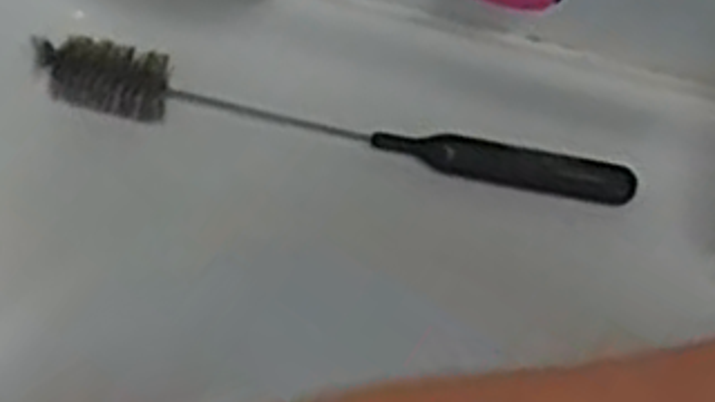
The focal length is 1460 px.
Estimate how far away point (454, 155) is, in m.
0.68
